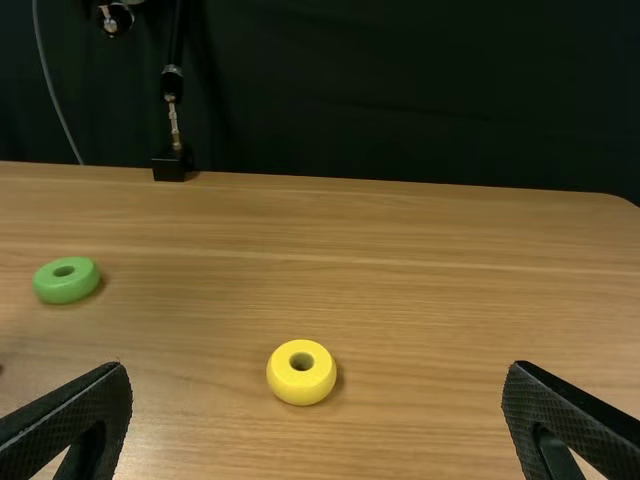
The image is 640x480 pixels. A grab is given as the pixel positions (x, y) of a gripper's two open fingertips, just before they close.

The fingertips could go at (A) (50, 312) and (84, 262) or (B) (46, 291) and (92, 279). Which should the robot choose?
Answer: A

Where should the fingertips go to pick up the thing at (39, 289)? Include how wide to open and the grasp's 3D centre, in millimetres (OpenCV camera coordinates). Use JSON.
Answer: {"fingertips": [[23, 299], [112, 272]], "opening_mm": 74, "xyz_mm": [-225, 40, 356]}

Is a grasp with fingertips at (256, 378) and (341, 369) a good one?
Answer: Yes

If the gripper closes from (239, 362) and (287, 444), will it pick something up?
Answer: No

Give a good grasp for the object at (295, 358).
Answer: [[252, 377], [348, 381]]

